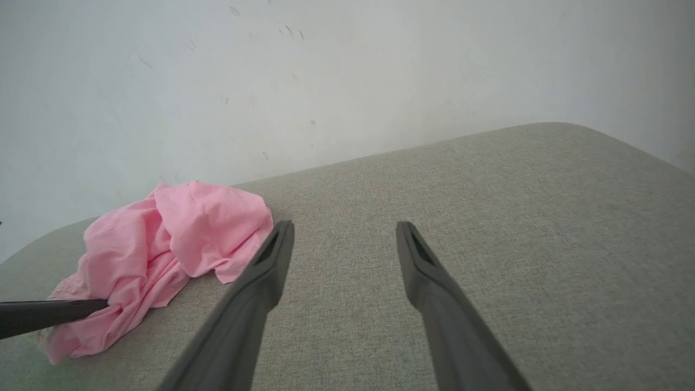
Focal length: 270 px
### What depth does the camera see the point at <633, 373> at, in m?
0.133

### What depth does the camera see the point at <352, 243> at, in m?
0.255

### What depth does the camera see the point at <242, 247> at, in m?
0.268

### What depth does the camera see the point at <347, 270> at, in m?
0.230

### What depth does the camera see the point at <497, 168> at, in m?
0.321

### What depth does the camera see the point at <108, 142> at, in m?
0.578

